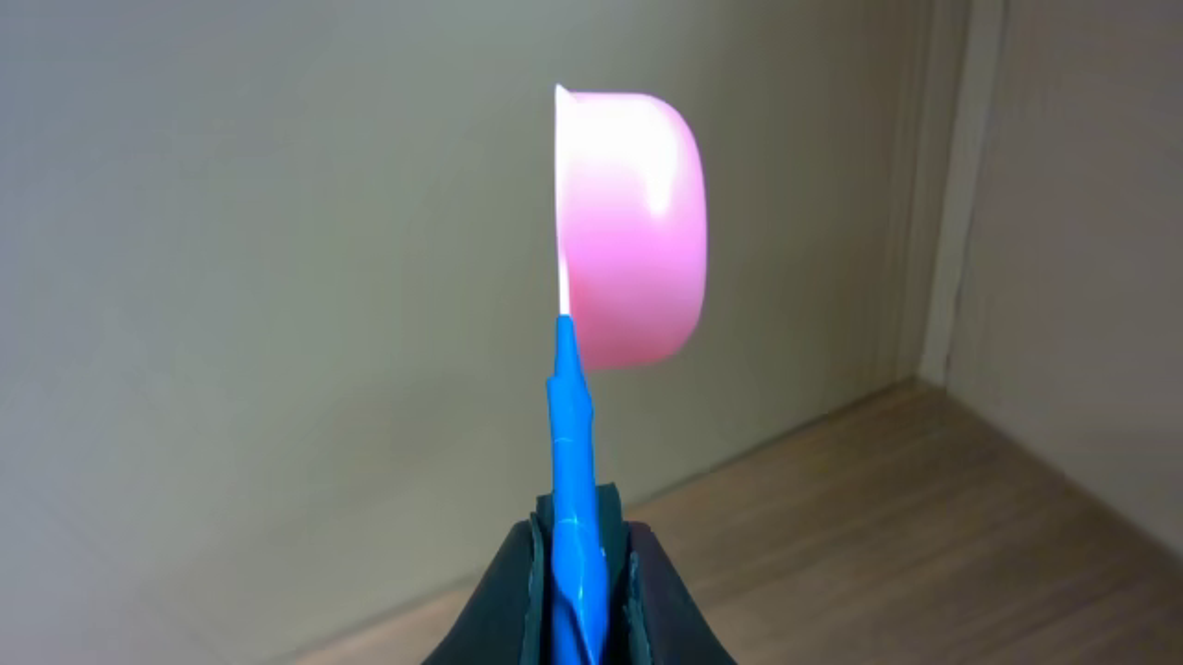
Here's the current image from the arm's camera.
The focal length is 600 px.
> 3 inches wide hole, the pink scoop seen at column 631, row 202 pass or not
yep
> How long would the pink scoop seen at column 631, row 202 be if I held it up to a ruler in inches? Leave out the unit.
2.5
